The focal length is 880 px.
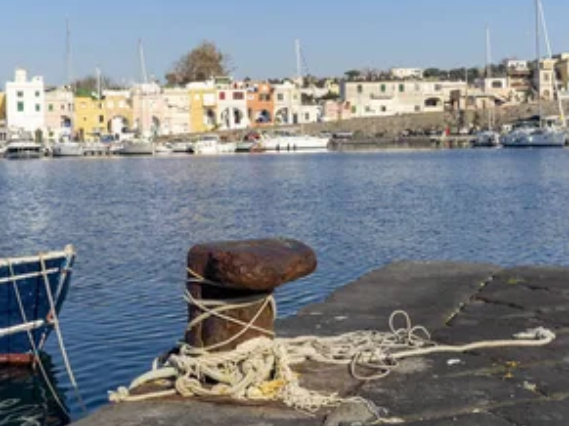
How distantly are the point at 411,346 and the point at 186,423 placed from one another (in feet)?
7.14

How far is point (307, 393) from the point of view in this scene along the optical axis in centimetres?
516

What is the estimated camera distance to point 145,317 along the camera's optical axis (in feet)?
54.1

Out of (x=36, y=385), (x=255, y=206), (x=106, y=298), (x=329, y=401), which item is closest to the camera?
(x=329, y=401)

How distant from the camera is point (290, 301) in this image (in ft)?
55.8

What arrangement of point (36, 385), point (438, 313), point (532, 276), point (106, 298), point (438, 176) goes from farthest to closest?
point (438, 176), point (106, 298), point (36, 385), point (532, 276), point (438, 313)

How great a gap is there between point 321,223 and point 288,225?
4.34 ft

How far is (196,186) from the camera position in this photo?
55168 millimetres

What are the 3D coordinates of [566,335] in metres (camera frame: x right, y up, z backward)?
(2.11, -0.92, -6.83)

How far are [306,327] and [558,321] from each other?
2.04 metres

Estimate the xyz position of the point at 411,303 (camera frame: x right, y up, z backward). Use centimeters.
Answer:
(116, -83, -822)

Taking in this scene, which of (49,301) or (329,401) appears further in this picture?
(49,301)

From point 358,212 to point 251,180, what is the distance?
24.6 metres

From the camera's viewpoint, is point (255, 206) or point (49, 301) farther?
point (255, 206)

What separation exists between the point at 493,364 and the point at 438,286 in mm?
3144

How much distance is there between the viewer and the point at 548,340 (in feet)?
21.3

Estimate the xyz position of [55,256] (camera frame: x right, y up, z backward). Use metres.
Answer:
(-3.47, -0.67, -13.15)

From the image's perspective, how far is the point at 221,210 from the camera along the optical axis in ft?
129

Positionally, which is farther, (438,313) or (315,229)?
(315,229)

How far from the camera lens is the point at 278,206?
134 ft

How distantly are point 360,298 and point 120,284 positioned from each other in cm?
1242

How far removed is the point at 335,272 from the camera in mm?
21309

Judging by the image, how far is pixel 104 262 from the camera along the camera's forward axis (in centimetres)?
2360
